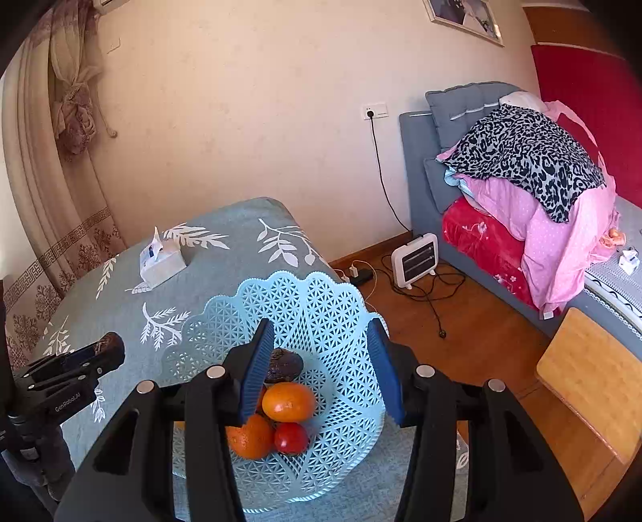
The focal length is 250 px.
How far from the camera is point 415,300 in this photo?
122.1cm

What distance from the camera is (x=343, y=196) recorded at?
137.4cm

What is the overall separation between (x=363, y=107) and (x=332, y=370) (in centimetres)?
138.3

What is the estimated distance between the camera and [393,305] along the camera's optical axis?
48.69 inches

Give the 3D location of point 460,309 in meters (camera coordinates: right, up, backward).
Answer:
(0.718, -0.231, -1.088)

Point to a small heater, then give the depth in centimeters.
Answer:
(415, 261), 127.2 centimeters

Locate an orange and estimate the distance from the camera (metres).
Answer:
(290, 402), 0.157 metres

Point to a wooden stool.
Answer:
(594, 374)

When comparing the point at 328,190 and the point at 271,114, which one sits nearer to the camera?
the point at 271,114

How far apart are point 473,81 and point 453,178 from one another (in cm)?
110.3

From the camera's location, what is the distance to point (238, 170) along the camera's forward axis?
3.685 ft

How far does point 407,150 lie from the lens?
4.348 feet

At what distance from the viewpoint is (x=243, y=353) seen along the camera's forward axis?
0.086 meters

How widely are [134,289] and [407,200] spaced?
155.4 cm

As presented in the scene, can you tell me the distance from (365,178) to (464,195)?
57.9 cm

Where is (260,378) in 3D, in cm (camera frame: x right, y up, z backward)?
(-2.2, -4.4, -8.5)

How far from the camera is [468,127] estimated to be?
3.625 ft

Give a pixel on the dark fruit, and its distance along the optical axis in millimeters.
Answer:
(285,366), 189 millimeters

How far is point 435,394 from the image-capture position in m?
0.062

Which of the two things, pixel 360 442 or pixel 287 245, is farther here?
pixel 287 245

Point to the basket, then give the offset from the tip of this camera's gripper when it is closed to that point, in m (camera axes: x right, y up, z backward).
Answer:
(321,305), offset (0.002, -0.003, -0.100)

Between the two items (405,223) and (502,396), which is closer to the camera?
(502,396)
